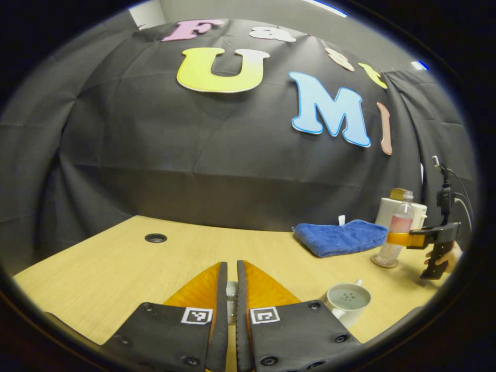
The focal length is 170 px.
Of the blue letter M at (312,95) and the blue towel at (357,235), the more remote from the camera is the blue letter M.
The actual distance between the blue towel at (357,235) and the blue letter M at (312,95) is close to 23.1 inches.
